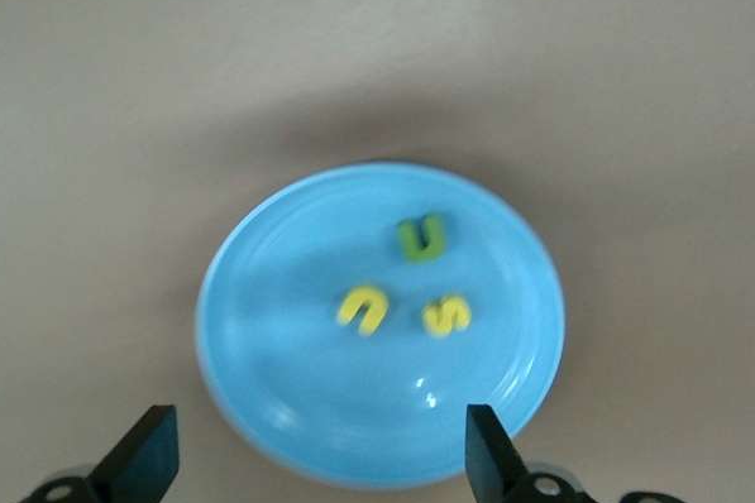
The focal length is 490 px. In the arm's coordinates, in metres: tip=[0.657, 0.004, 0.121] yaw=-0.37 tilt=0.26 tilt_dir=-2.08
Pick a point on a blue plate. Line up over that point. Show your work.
Blue plate: at (352, 408)
Where the gripper would land: (342, 273)
Error right in the image ≈ 0.004 m
Error up in the image ≈ -0.088 m
Image right, in the arm's axes = (cos(yaw), sin(yaw)) = (cos(-0.37), sin(-0.37)) = (0.932, -0.362)
Image up, in the arm's axes = (-sin(yaw), cos(yaw)) = (0.362, 0.932)
Move = error right × image right + error up × image up = 0.004 × (0.932, -0.362) + (-0.088) × (0.362, 0.932) = (-0.028, -0.083) m
New position = tip + move = (0.657, 0.004) + (-0.028, -0.083) = (0.629, -0.079) m
Distance to move = √((-0.028)² + (-0.083)²) = 0.088 m
Lined up before moving (within 0.02 m)? 0.088 ≥ 0.02, so no
